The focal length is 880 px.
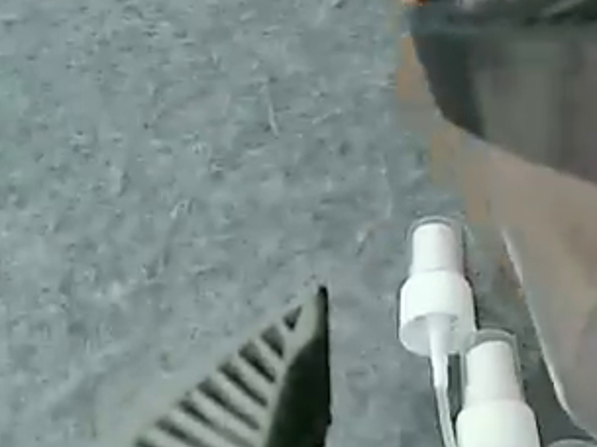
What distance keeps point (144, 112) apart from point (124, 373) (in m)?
0.140

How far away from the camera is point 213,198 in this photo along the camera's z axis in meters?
0.353

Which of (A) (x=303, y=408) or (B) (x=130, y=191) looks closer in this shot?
(A) (x=303, y=408)

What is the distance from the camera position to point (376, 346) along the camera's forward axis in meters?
0.268

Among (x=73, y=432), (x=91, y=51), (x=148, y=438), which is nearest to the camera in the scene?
(x=148, y=438)

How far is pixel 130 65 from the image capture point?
0.424 metres

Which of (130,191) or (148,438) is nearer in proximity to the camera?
(148,438)

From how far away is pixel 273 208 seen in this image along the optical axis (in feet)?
1.127

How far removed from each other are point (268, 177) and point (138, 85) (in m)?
0.092

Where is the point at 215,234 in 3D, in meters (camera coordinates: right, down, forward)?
(-0.030, 0.004, 0.337)

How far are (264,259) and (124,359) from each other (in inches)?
2.24

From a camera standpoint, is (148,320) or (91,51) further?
(91,51)

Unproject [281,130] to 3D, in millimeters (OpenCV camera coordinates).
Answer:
(-7, -39, 376)

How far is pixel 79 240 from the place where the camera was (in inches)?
13.64

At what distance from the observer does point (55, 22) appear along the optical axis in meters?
0.457

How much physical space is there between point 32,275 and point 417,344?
0.152 meters

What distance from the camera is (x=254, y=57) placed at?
413 millimetres

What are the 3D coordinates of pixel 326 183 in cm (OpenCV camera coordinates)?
(1.1, -1.6, 34.8)

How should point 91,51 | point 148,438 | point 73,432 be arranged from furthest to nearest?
point 91,51
point 73,432
point 148,438

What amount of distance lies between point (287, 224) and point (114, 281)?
6.3 centimetres

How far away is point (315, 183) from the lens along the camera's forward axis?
0.349 meters

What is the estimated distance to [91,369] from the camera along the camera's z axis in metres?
0.301
